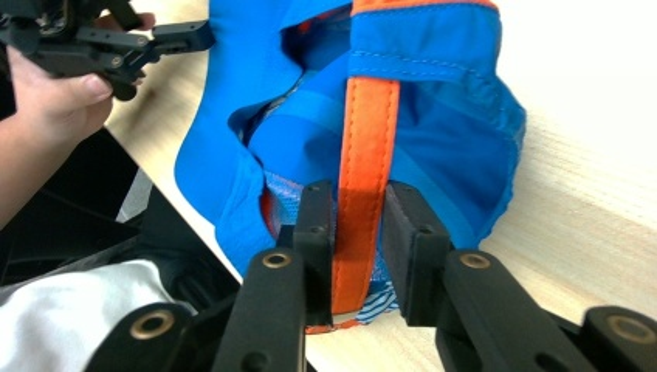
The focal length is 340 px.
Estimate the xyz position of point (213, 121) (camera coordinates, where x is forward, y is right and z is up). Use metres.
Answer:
(0.266, -0.091, 0.051)

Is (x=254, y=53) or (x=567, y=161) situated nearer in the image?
(x=567, y=161)

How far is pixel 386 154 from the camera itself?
0.096 m

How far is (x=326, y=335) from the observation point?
0.181 metres

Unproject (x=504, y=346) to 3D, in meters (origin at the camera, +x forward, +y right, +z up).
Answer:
(0.047, 0.025, -0.023)

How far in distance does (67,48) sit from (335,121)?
0.213m

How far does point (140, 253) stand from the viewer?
0.430 m

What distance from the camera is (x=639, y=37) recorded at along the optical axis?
12.4cm

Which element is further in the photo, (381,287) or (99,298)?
(99,298)

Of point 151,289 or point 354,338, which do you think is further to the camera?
point 151,289

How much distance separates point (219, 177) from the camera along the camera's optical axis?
25.0 cm

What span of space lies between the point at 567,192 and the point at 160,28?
0.871 feet

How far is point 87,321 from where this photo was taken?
11.29 inches

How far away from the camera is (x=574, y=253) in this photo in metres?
0.125

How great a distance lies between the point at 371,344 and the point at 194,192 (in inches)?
6.83

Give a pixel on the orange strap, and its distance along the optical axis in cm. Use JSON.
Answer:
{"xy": [364, 177], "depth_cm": 9.8}

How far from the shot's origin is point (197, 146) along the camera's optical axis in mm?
271

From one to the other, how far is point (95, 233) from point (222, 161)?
16.59 inches
